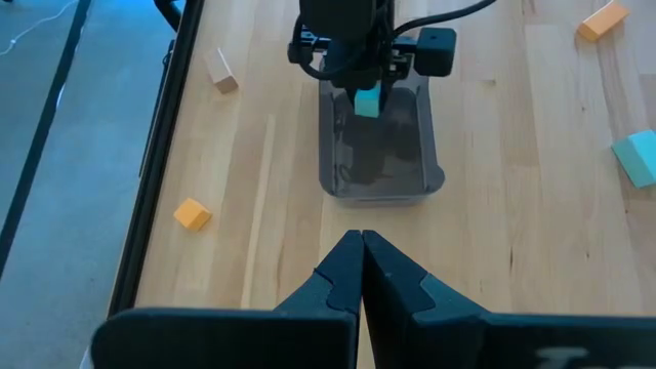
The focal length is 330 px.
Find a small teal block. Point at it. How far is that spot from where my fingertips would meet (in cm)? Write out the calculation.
Where the fingertips would meet: at (361, 246), depth ~ 11.0 cm
Small teal block: at (633, 149), depth ~ 40.6 cm
Forward = object depth - fingertip depth = 40.6 - 11.0 = 29.6 cm
Right of the fingertips ~ 36.4 cm
Down from the fingertips ~ -6.7 cm
Total distance = sqrt(forward**2 + right**2 + down**2) = sqrt(29.6**2 + 36.4**2 + (-6.7)**2) = 47.4 cm
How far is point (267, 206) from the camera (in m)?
0.46
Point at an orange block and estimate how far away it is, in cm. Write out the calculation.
Position in the image: (192, 214)
Edge pixels: (181, 206), (203, 224)
Size in pixels = sqrt((203 - 181)**2 + (224 - 206)**2) = 28 px
Real size ~ 3.8 cm
Distance from the camera = focal length * real size / size in pixels = 330 * 3.8 / 28 = 44.8 cm
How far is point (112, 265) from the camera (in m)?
1.36
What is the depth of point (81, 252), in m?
1.40
